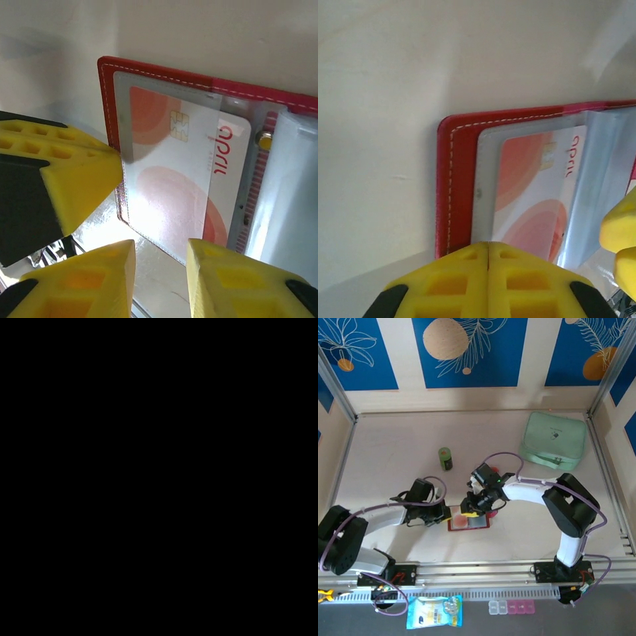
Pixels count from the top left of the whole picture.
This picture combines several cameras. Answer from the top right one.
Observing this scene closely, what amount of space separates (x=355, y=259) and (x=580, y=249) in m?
0.121

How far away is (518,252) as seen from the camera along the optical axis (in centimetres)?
8.0

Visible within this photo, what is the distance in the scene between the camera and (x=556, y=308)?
5.8cm

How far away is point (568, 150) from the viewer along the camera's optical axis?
117 mm

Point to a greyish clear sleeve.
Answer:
(487,199)

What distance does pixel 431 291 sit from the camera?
0.220ft

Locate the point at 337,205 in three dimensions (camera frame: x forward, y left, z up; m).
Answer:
(0.066, 0.035, -0.012)

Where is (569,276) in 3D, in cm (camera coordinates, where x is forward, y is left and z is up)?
(6.6, -2.4, -3.0)

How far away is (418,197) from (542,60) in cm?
6.5

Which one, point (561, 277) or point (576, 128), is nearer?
point (561, 277)

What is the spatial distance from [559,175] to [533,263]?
55 mm

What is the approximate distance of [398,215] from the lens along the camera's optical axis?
7.8 cm

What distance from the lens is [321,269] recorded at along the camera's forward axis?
6.9 cm

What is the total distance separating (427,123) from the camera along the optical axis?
74mm

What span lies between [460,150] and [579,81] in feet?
0.227

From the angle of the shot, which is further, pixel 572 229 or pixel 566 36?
pixel 572 229

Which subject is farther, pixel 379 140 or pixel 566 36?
pixel 566 36

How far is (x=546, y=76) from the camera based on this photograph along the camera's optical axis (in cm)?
9.9
